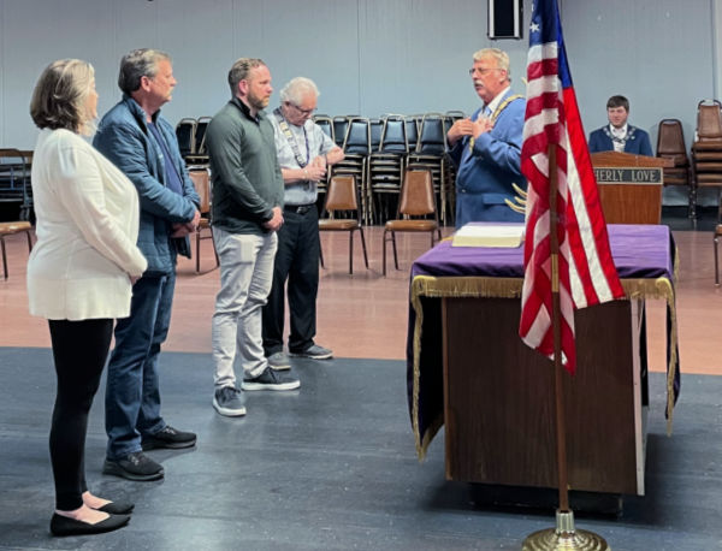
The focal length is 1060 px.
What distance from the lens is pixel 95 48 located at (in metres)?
15.2

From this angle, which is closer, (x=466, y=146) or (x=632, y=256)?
(x=632, y=256)

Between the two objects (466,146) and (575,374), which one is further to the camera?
(466,146)

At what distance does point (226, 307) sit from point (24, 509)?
1475 millimetres

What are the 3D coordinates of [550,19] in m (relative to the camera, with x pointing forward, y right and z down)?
(2.94, 0.53, -0.71)

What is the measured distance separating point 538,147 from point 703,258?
6.50 meters

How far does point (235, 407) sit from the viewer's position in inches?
181

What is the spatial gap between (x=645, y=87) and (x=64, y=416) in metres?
11.4

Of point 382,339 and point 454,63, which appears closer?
point 382,339

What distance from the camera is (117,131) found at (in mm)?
3787

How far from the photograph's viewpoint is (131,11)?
15.1 meters

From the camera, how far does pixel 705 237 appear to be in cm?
1051

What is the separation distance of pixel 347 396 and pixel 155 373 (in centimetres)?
108

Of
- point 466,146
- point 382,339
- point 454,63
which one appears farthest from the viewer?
point 454,63

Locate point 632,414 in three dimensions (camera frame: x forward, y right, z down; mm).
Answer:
(3264, 837, 429)

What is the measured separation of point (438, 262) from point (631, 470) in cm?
88

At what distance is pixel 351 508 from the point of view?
344 centimetres

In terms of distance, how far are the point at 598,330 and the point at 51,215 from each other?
169cm

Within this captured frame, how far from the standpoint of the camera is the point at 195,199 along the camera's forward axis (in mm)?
4219

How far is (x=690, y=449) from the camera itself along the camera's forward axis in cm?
397

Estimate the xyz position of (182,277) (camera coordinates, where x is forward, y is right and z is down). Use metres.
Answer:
(8.91, -1.51, 0.02)

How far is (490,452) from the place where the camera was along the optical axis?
134 inches

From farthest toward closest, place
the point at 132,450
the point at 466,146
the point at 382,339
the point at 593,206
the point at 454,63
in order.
the point at 454,63 > the point at 382,339 > the point at 466,146 > the point at 132,450 > the point at 593,206
